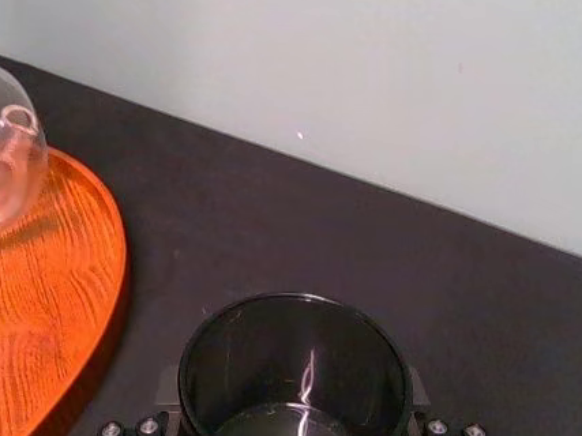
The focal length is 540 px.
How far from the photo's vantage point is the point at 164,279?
0.283m

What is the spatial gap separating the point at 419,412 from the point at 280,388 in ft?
0.174

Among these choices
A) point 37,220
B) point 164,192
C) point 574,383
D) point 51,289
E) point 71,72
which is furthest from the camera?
point 71,72

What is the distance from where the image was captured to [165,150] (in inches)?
16.00

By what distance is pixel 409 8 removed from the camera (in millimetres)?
313

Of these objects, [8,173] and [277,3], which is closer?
[8,173]

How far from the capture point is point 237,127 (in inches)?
16.76

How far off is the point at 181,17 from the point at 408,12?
0.593 ft

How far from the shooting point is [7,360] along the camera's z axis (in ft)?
0.752

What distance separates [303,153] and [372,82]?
8.0 centimetres

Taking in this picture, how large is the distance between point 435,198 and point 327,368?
0.201 m

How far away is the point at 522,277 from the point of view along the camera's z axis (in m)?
0.301

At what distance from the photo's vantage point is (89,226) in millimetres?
314

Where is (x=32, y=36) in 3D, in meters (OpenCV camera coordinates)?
(-0.258, -0.182, 0.524)

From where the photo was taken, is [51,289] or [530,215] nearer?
[51,289]

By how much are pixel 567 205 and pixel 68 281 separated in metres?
0.281

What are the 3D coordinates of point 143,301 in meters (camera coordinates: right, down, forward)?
(-0.075, 0.042, 0.269)

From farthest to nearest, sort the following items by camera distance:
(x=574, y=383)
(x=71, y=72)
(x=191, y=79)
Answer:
(x=71, y=72), (x=191, y=79), (x=574, y=383)

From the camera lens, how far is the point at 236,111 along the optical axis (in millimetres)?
420

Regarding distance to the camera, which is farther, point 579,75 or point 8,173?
point 579,75

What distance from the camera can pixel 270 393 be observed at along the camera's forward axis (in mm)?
192

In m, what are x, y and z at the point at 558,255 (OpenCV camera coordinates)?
(0.156, 0.022, 0.319)

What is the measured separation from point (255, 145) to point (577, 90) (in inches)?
8.78
